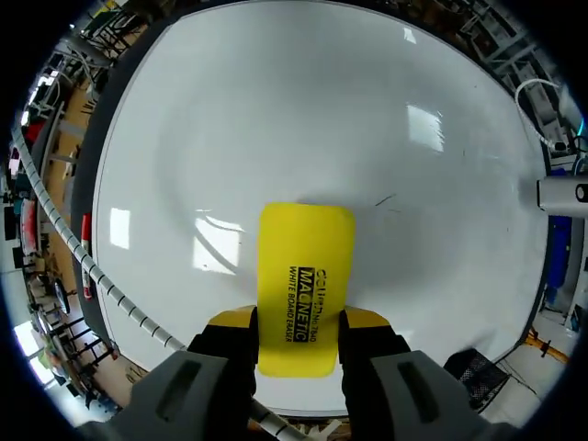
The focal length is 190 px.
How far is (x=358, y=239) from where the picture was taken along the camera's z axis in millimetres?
149

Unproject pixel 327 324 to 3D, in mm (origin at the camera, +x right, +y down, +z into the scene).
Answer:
(16, 55, 96)

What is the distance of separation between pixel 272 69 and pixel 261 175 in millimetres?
113

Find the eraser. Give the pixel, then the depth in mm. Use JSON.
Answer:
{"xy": [306, 276], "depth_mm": 94}

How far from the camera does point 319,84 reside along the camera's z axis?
0.144 m

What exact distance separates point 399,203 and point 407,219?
1.6cm

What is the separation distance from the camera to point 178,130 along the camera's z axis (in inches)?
5.71

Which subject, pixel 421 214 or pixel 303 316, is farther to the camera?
pixel 421 214

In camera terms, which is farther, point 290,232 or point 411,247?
point 411,247

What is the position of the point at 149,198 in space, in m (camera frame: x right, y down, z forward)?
(-0.147, -0.026, 0.147)

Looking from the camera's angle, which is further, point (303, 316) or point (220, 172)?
point (220, 172)

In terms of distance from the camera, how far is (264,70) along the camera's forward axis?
0.143 m

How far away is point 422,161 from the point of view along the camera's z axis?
0.146 m

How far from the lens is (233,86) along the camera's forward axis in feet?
0.472

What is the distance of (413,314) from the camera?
15.1cm

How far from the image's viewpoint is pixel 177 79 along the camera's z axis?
0.142 metres

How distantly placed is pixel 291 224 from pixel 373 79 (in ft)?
0.568

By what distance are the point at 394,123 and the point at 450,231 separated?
117 millimetres
